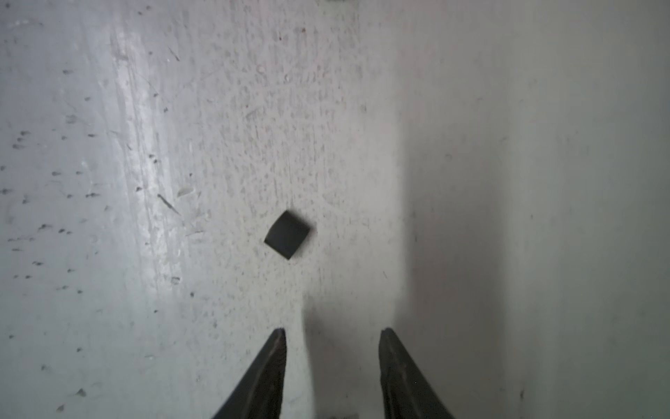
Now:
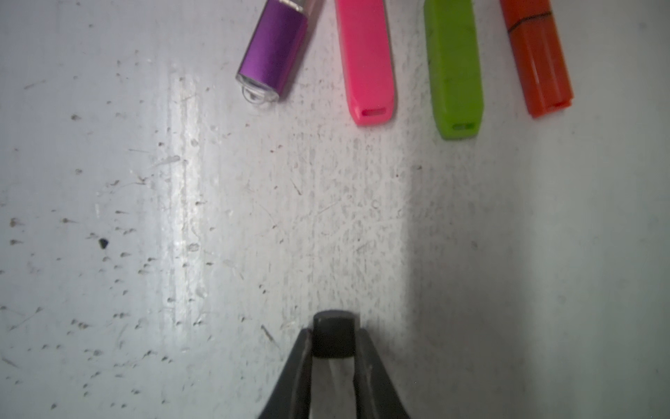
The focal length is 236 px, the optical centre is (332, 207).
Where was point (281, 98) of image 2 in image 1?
out of view
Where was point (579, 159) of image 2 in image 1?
[463, 20]
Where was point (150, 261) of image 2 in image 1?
[24, 135]
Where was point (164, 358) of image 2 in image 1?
[61, 231]
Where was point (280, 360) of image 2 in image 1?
[182, 225]
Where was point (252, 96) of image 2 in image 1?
out of view
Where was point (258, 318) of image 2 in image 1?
[153, 187]
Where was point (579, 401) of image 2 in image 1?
[466, 245]
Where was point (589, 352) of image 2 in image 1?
[474, 203]
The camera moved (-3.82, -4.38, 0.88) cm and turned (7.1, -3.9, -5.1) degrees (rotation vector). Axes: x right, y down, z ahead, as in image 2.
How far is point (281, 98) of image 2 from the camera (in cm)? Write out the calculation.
Match in image 1: out of view, so can't triangulate
Depth by eye ≈ 9.7 cm
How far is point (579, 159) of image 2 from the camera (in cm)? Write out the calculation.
Match in image 1: (463, 20)
Lens distortion: small, but non-square pixels can throw off triangulation
Depth by eye ≈ 11.2 cm
